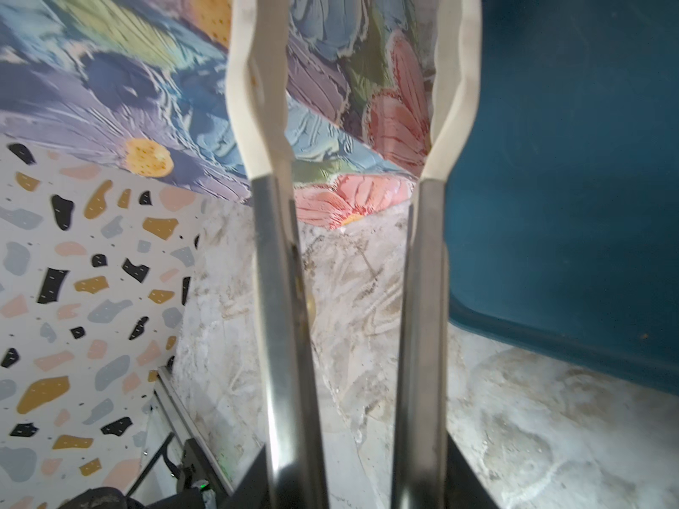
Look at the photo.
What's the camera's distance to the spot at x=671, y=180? Maybe 11.0 cm.
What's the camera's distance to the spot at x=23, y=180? Maybe 45.3 cm.
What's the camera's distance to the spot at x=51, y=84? Maybe 12.3 cm.
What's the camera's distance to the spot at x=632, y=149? Maybe 12.0 cm.
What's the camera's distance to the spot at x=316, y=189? Maybe 20.8 cm.
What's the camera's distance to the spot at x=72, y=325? Maybe 50.3 cm.
